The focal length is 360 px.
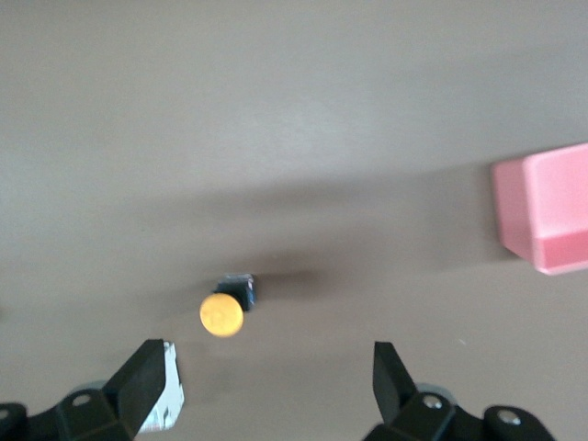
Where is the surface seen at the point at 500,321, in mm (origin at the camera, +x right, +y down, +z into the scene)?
(234, 114, 404)

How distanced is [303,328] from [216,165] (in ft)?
0.672

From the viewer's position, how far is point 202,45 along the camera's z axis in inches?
14.11

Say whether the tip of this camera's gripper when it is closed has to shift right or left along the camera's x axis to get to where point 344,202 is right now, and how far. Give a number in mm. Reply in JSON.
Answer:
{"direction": "right", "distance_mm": 62}

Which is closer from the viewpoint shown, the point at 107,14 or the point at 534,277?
the point at 107,14

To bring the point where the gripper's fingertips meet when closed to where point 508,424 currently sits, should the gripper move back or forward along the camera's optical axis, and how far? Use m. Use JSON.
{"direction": "back", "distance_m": 0.071}

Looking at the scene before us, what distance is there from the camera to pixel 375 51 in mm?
360

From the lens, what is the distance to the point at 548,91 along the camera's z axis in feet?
1.203

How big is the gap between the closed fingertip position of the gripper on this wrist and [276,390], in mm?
287

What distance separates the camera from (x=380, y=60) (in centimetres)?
36.1

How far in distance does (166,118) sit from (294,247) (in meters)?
0.191

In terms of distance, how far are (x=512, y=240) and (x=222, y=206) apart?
30.6 cm

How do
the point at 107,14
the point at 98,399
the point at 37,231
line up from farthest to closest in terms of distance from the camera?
the point at 37,231 > the point at 107,14 > the point at 98,399

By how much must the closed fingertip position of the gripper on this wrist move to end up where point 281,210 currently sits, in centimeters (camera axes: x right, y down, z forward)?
(-0.5, -7.2, 22.0)

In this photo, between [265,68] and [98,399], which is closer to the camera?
[98,399]

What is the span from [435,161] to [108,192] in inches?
13.84

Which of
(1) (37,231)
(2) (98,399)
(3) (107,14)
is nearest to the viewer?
(2) (98,399)

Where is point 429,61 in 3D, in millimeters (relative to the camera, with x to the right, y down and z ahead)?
(136, -165, 362)

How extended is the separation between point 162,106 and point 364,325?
1.063 ft

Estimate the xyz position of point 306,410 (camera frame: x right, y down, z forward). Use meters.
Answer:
(0.012, 0.223, 0.419)

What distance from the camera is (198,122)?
1.213 ft

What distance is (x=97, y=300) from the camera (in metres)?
0.398

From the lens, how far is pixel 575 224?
38.7 centimetres

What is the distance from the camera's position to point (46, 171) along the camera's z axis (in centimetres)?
37.7

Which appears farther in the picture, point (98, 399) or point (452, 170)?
point (452, 170)

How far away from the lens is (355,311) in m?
0.401

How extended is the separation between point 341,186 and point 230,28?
0.197m
